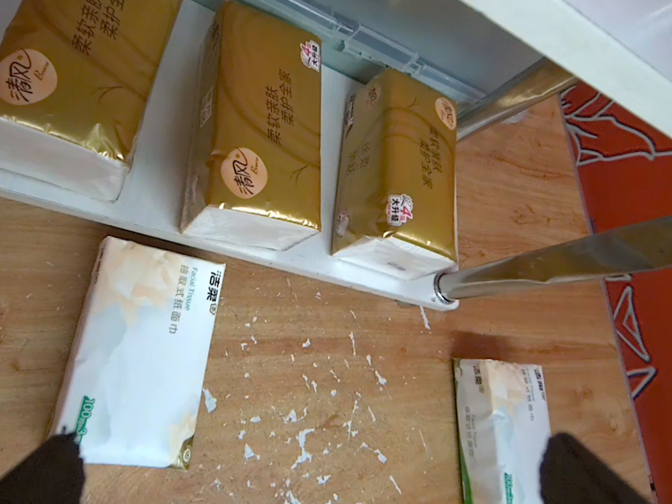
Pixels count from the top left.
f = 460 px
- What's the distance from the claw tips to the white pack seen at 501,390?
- Approximately 44 centimeters.
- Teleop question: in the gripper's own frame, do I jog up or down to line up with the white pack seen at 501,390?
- Down.
